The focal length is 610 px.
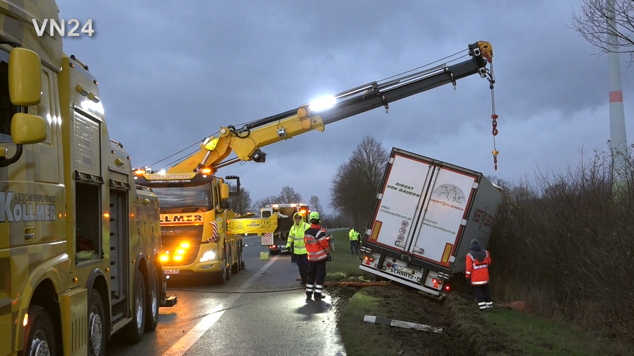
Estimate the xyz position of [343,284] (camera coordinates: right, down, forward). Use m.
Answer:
(0.66, 2.64, 14.97)

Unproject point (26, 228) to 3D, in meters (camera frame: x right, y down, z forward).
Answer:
(-2.07, 0.36, 4.32)

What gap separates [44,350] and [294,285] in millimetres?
11252

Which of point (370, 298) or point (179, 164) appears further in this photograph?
point (179, 164)

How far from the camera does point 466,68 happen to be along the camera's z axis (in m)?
16.5

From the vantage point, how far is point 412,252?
1380cm

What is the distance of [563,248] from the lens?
12766 mm

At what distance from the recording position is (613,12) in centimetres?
1023

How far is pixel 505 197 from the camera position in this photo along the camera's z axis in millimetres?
16828

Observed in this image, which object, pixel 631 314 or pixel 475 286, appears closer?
pixel 631 314

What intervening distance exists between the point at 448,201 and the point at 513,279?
3106mm

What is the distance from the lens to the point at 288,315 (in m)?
10.8

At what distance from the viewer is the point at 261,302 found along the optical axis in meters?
12.6

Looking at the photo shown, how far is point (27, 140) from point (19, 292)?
1.06 meters

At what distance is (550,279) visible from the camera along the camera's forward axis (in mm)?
13430

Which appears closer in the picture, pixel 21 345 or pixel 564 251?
pixel 21 345

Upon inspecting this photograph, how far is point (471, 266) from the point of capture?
41.8 feet

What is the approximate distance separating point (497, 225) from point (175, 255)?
28.1 feet

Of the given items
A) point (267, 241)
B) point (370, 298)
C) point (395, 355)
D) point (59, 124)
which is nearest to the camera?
point (59, 124)

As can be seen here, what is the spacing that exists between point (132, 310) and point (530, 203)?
33.9 ft

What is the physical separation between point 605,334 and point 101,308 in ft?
25.2

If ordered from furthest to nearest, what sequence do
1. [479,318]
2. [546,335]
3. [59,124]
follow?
1. [479,318]
2. [546,335]
3. [59,124]

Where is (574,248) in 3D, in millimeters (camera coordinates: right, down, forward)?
(5177, 1409, 12180)
